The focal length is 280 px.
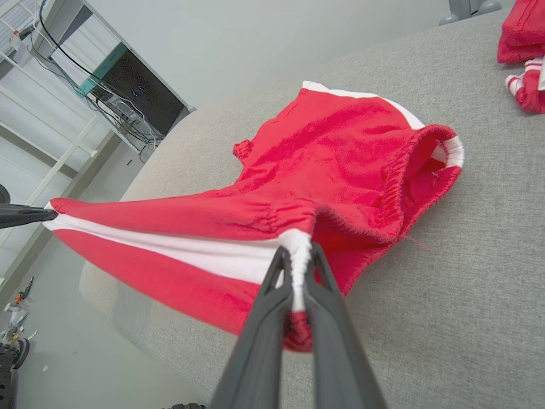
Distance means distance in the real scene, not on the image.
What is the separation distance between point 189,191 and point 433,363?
0.364m

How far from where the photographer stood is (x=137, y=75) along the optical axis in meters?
1.415

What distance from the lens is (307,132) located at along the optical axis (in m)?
0.283

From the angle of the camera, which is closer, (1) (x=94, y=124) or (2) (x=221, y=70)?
(2) (x=221, y=70)

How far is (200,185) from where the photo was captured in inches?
16.11

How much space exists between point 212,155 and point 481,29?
0.386 metres

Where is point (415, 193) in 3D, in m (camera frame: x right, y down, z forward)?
(0.098, -0.007, 0.184)

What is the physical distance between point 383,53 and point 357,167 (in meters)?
0.233

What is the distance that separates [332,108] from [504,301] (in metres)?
0.214

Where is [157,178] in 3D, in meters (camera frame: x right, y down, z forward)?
(-0.223, -0.051, 0.559)

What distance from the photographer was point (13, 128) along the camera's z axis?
176.2 centimetres

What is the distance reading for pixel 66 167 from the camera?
1980 mm

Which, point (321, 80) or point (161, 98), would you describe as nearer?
point (321, 80)

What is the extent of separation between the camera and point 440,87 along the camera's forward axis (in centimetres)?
25.3

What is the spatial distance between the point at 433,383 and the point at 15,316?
2.353 metres

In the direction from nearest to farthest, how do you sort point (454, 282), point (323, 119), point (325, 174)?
point (454, 282)
point (325, 174)
point (323, 119)

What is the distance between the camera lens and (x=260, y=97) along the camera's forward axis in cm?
48.1

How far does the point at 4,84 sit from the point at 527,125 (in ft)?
7.879

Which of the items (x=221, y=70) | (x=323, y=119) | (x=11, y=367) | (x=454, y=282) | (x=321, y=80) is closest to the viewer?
(x=454, y=282)

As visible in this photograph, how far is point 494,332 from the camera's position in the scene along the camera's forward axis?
13.7cm

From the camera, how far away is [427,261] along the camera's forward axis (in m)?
0.174

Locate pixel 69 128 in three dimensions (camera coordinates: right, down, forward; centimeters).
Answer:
(-134.7, -50.5, 191.9)

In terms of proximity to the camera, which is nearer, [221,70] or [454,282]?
[454,282]
